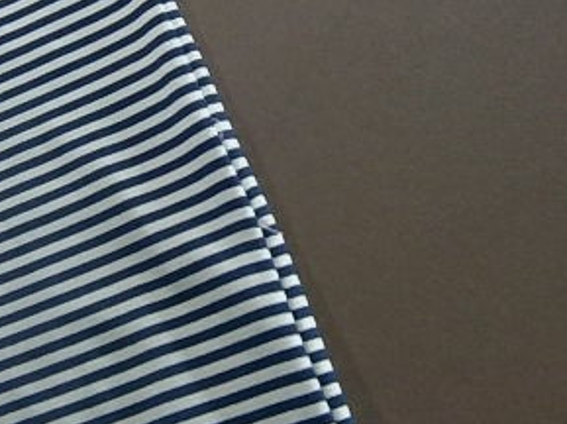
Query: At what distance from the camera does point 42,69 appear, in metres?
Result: Approximately 0.29 metres.
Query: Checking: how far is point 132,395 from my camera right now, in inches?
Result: Approximately 11 inches.
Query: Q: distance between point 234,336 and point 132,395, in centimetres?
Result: About 4 centimetres.
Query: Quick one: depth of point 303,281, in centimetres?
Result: Looks like 26 centimetres.
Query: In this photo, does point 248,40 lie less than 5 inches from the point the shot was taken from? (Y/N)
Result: N
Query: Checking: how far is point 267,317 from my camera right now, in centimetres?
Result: About 26 centimetres.
